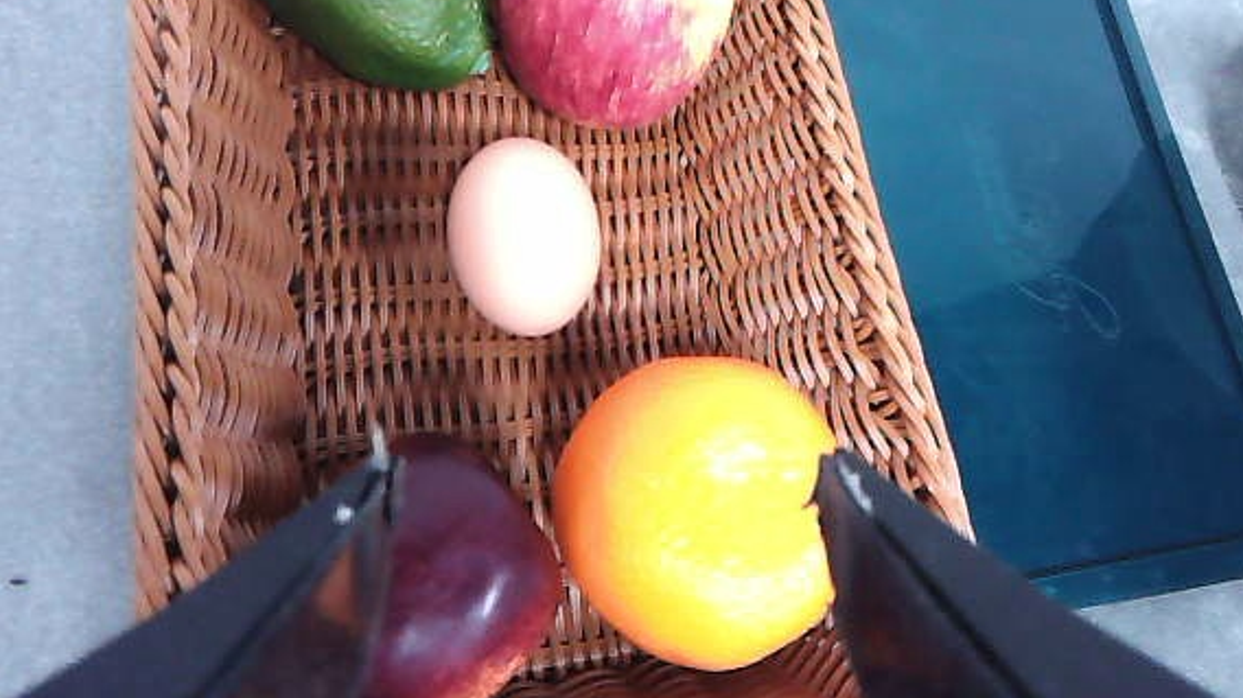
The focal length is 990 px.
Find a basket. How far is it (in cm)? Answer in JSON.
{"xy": [222, 270], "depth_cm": 24.8}
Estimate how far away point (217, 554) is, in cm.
21.7
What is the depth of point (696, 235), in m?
0.336
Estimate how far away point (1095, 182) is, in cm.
40.2
